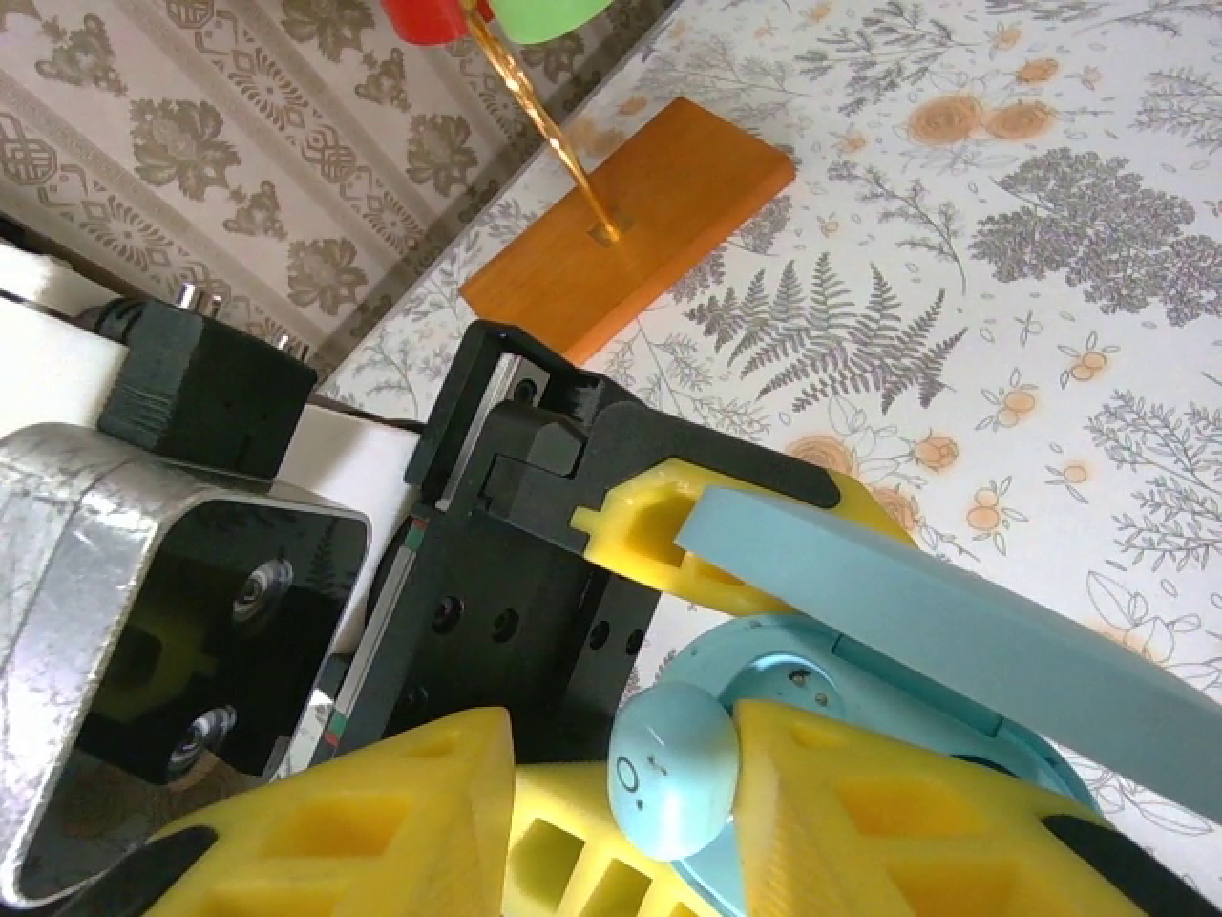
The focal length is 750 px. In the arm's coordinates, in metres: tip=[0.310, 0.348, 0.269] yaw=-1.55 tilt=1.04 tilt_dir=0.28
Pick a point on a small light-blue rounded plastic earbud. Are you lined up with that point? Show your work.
Small light-blue rounded plastic earbud: pixel (673, 759)
Where the gripper would land, going straight down: (626, 742)
Error right in the image ≈ 0.009 m
Error up in the image ≈ -0.004 m
Image right, in the arm's axes = (cos(yaw), sin(yaw)) = (cos(-1.55), sin(-1.55)) = (0.021, -1.000)
Image up, in the arm's axes = (-sin(yaw), cos(yaw)) = (1.000, 0.021)
Move = error right · image right + error up · image up = 0.009 · (0.021, -1.000) + (-0.004) · (1.000, 0.021) = (-0.004, -0.009) m
New position = tip + move = (0.310, 0.348) + (-0.004, -0.009) = (0.306, 0.339) m
Length of the move = √((-0.004)² + (-0.009)²) = 0.010 m
Lined up (within 0.02 m)? 0.010 < 0.02, so yes
